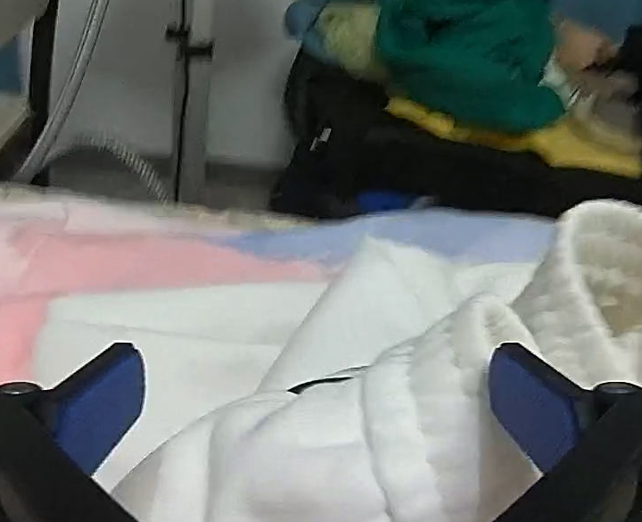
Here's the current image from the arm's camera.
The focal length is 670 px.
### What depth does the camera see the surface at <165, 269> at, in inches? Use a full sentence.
The range from the camera to the surface at <165, 269> is 16.3 inches.

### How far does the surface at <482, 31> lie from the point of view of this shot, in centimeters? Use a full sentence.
The camera sees the surface at <482, 31> at a depth of 106.1 centimeters.

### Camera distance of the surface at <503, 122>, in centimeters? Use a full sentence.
Looking through the camera, the surface at <503, 122> is about 104.3 centimeters away.

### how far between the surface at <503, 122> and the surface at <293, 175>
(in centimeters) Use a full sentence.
A string stretched from the surface at <503, 122> to the surface at <293, 175> would measure 39.2 centimeters.

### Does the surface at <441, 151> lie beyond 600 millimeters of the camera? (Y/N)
Y.

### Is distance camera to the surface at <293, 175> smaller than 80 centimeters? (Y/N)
N.

